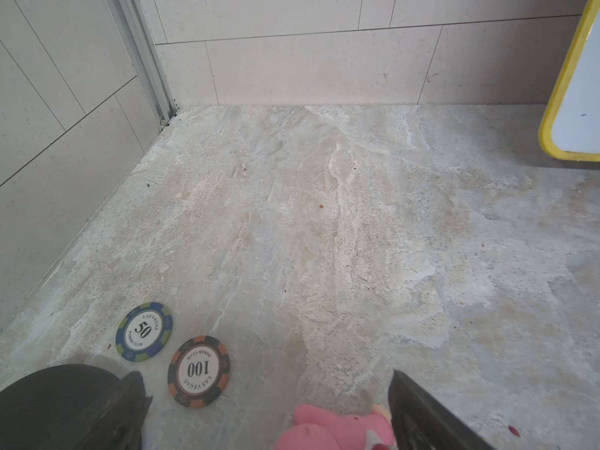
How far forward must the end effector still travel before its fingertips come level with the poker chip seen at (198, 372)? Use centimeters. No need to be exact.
4
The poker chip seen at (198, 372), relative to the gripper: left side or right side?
left
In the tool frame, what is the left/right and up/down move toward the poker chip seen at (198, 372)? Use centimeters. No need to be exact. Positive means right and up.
-4, -5
